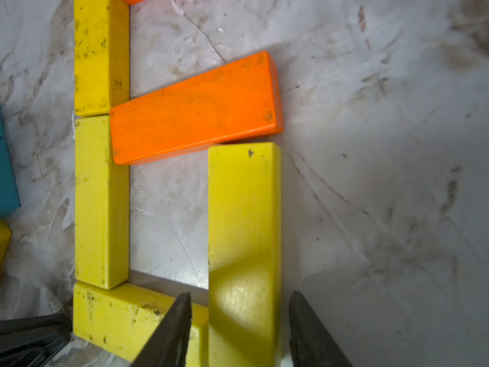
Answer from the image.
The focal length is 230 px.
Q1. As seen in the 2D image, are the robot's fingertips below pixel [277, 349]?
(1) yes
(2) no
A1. (2) no

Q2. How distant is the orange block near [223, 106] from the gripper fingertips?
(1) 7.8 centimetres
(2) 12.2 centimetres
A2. (1) 7.8 centimetres

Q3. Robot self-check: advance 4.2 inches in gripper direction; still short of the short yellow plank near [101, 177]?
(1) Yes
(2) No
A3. (2) No

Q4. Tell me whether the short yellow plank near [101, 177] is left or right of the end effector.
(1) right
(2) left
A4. (2) left

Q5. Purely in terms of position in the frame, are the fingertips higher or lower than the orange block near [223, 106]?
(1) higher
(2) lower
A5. (2) lower

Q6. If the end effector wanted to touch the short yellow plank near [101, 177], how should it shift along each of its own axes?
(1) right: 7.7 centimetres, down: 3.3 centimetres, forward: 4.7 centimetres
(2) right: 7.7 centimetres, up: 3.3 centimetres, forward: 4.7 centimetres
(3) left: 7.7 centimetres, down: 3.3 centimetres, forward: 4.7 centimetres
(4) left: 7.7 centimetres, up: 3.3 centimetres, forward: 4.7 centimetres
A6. (4) left: 7.7 centimetres, up: 3.3 centimetres, forward: 4.7 centimetres

